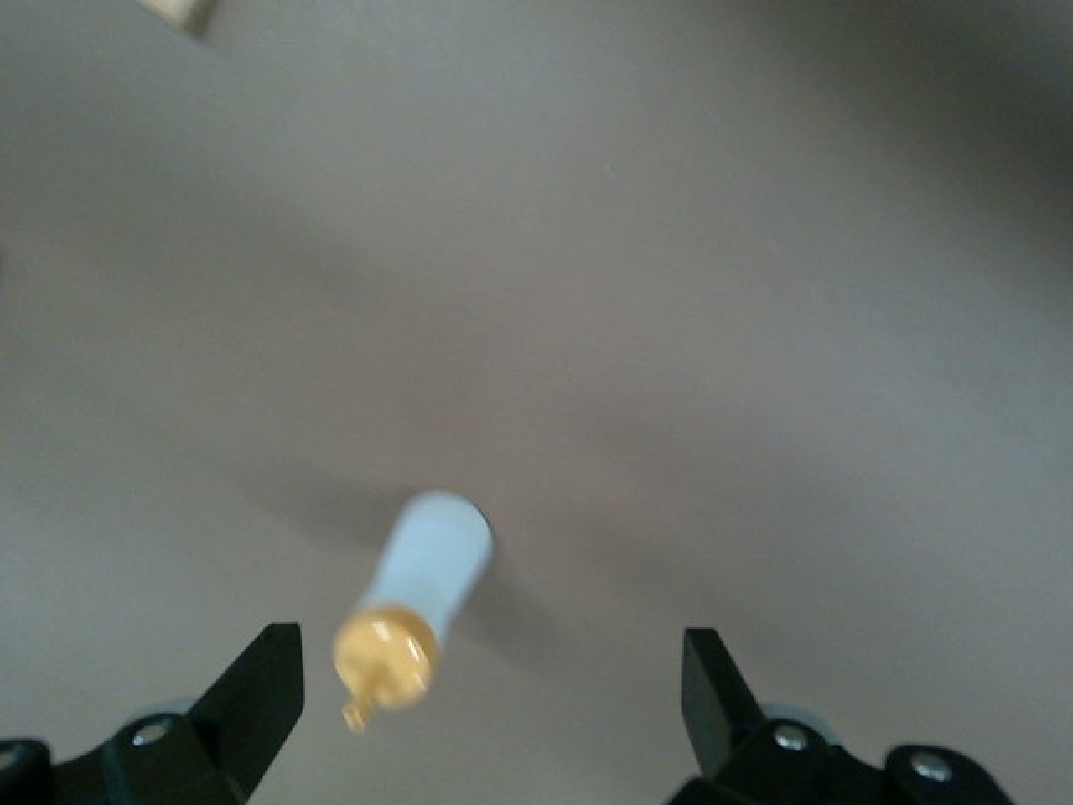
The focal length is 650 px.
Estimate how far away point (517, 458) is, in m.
0.476
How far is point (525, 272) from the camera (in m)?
0.440
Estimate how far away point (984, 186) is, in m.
0.400
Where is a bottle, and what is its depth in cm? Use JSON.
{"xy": [389, 644], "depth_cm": 34.9}
